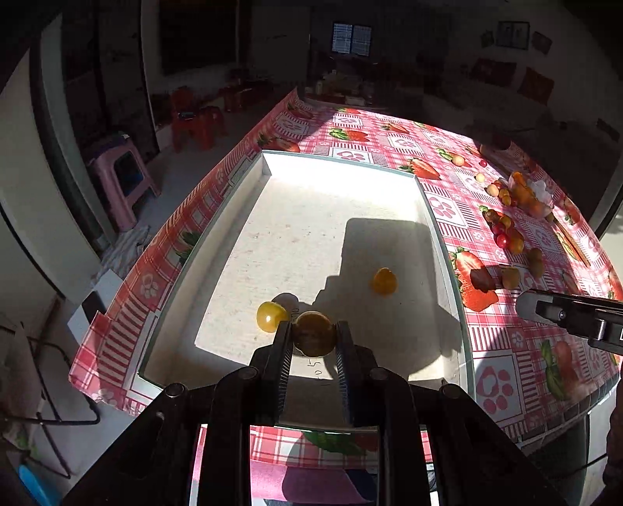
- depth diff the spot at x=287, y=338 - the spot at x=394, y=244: -125 mm
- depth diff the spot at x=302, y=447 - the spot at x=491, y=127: -919 mm
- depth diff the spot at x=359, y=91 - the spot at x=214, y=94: -640 mm
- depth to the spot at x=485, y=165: 441 mm
